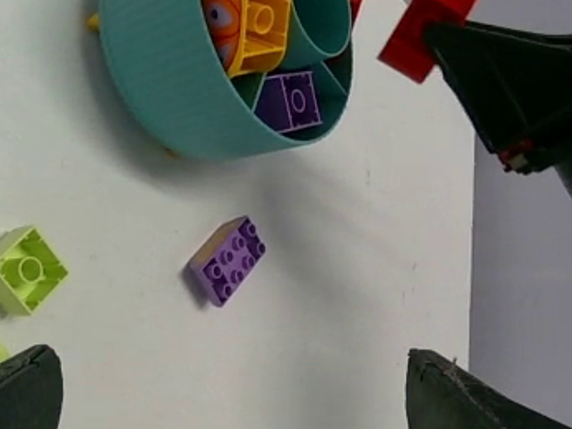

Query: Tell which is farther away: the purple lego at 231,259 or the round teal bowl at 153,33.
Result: The purple lego
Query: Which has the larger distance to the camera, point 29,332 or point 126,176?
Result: Point 126,176
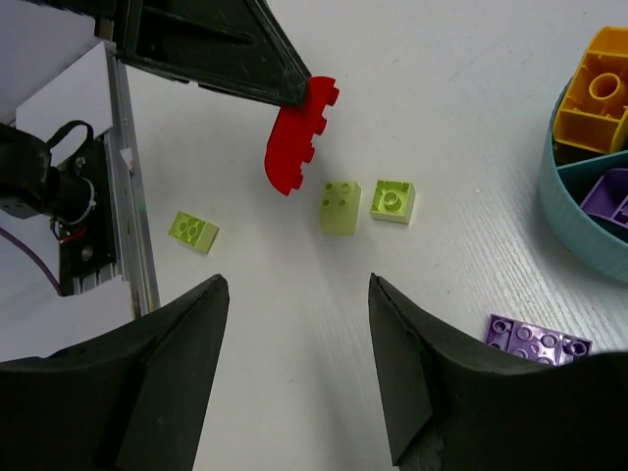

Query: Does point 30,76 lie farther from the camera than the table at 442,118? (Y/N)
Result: Y
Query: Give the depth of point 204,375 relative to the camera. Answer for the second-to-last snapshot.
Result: 43 cm
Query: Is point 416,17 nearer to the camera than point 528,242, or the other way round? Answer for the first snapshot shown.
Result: Point 416,17
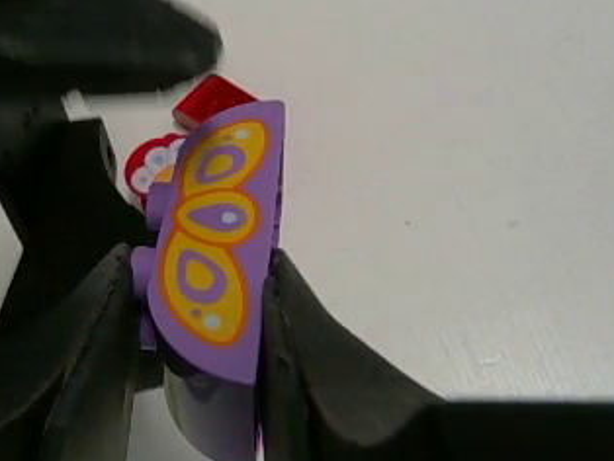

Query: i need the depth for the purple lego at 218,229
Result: 13 cm
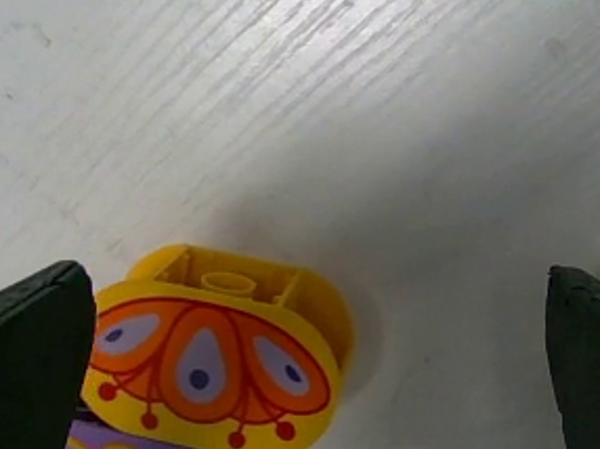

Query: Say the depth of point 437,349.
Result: 21 cm
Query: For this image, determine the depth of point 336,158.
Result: 20 cm
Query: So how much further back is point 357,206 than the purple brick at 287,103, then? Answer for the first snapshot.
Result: 24 cm
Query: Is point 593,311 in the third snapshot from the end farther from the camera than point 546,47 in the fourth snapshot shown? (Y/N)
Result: Y
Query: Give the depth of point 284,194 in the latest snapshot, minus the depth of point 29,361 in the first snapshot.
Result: 8 cm
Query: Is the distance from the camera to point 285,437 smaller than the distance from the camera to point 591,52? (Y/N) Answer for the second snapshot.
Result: N
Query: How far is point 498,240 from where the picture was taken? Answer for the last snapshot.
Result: 20 cm
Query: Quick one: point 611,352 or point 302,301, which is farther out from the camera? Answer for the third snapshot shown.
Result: Point 611,352
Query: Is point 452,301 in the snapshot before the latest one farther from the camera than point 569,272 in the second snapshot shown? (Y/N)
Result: Y
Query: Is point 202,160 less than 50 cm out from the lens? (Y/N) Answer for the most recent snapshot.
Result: Y
